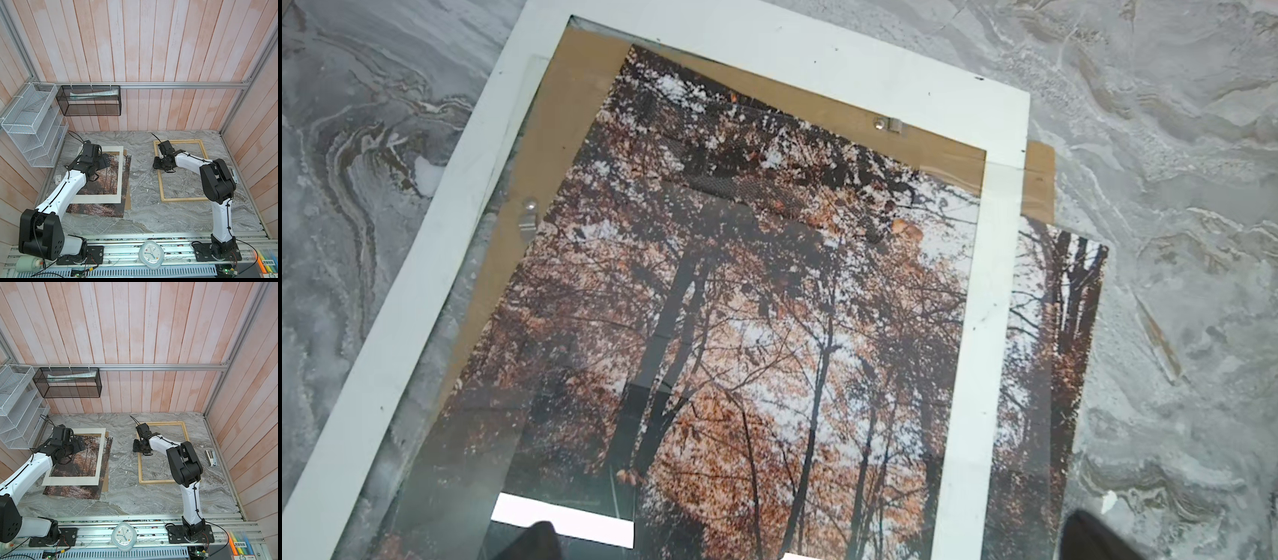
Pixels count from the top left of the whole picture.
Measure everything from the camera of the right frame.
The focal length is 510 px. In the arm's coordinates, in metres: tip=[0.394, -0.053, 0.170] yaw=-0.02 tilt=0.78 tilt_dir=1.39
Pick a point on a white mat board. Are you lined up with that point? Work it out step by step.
White mat board: pixel (780, 18)
Spot straight below the gripper: (753, 473)
Gap right in the picture ≈ 0.009 m
Gap up in the picture ≈ 0.243 m
Picture right, in the arm's axes = (cos(yaw), sin(yaw)) = (cos(-0.02), sin(-0.02)) = (1.000, -0.020)
Picture up, in the arm's axes = (-sin(yaw), cos(yaw)) = (0.020, 1.000)
Move = gap right · picture right + gap up · picture up = 0.009 · (1.000, -0.020) + 0.243 · (0.020, 1.000) = (0.014, 0.243) m
Target = tip + move = (0.394, -0.053) + (0.014, 0.243) = (0.408, 0.190) m
Length of the move = √(0.014² + 0.243²) = 0.243 m
Lined up (within 0.02 m)? 0.243 ≥ 0.02, so no
